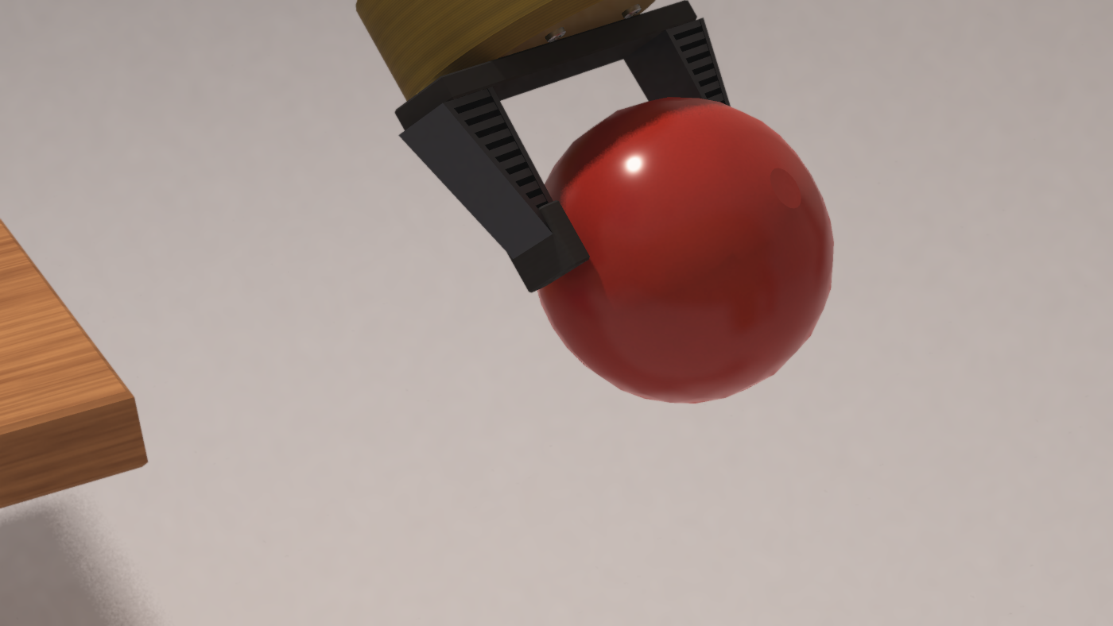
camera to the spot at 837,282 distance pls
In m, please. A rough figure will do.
2.3

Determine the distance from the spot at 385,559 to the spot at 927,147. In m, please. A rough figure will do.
1.1

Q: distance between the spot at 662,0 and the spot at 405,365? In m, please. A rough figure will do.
1.3

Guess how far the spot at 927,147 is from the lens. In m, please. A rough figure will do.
2.7

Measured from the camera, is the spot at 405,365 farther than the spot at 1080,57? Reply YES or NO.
NO

